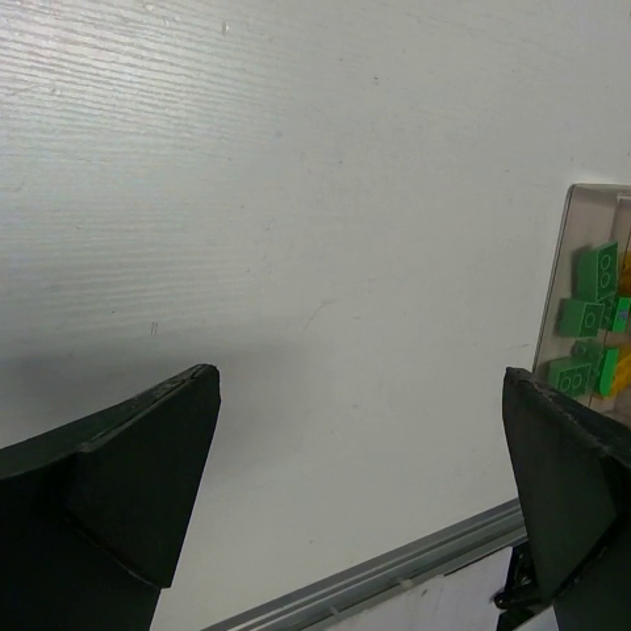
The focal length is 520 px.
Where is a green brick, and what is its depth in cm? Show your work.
Position in the image: (580, 318)
Edges: (562, 316), (599, 322)
Size in pixels = sqrt((599 - 562)^2 + (322 - 316)^2) = 37 px
True size ≈ 3.4 cm
Depth = focal length * true size / size in pixels = 520 * 3.4 / 37 = 47.8 cm
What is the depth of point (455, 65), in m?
0.332
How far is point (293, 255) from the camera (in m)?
0.299
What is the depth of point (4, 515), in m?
0.065
